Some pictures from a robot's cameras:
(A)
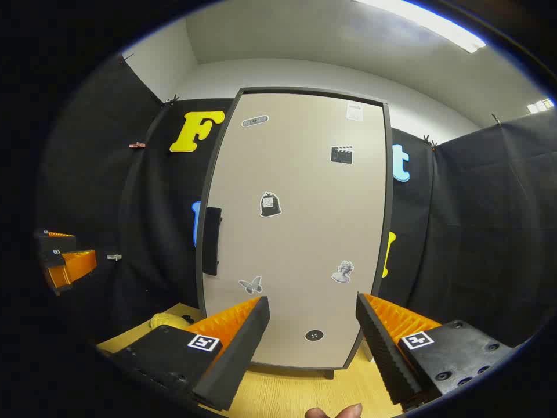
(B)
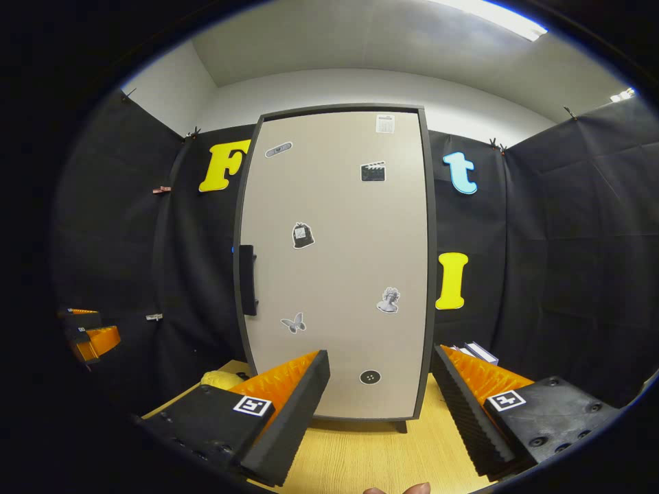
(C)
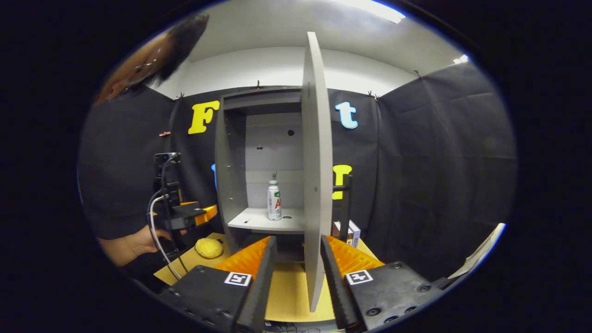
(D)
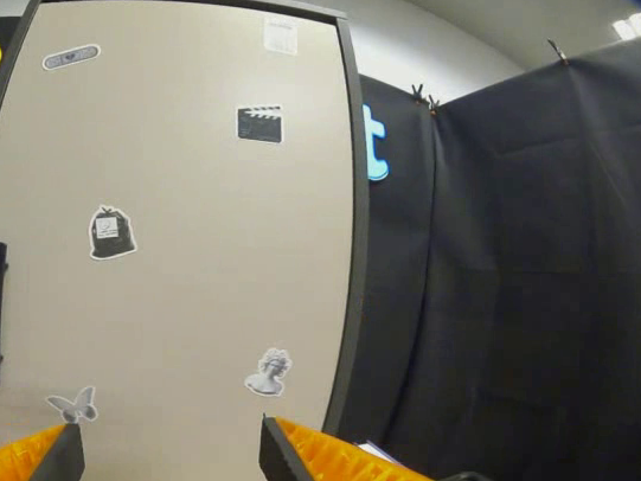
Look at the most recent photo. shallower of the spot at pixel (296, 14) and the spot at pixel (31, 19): The spot at pixel (31, 19).
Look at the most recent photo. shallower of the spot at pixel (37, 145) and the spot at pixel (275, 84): The spot at pixel (37, 145).
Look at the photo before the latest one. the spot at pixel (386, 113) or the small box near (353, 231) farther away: The spot at pixel (386, 113).
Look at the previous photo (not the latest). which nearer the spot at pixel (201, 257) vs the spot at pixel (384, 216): The spot at pixel (201, 257).
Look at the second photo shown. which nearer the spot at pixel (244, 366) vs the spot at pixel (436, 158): The spot at pixel (244, 366).
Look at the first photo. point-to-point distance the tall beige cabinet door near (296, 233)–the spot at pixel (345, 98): 39.2 centimeters.
